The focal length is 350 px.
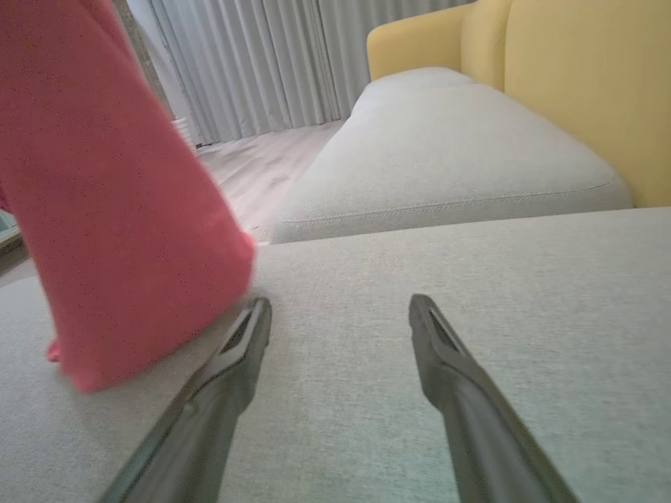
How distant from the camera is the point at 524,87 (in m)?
1.06

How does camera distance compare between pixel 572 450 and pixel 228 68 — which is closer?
pixel 572 450

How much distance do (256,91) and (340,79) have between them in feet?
2.84

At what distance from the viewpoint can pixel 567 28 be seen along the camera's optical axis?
2.416 feet

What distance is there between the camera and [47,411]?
0.22 m

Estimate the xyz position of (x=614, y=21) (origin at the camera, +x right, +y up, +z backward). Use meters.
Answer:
(0.445, 0.368, -0.553)

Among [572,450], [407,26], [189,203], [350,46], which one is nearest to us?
[572,450]

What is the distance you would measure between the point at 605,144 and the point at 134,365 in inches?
29.49

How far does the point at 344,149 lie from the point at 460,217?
14.96 inches

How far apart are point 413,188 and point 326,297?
32.5cm

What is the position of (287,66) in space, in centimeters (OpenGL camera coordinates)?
(-45.6, 176.1, -341.0)

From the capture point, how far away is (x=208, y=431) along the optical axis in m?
0.06

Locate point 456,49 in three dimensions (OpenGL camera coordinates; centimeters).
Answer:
(78.8, 131.6, -233.5)

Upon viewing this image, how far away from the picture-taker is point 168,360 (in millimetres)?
240

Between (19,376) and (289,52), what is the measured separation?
3.66 m

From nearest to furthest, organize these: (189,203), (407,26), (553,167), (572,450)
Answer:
1. (572,450)
2. (189,203)
3. (553,167)
4. (407,26)

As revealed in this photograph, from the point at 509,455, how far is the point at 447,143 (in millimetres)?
653

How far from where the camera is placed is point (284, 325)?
0.807 ft

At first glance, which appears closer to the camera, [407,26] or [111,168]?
[111,168]

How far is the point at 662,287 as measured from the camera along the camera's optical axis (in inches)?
8.36

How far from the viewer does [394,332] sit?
0.22 m

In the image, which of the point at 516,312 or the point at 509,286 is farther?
the point at 509,286

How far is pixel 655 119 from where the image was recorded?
18.19 inches
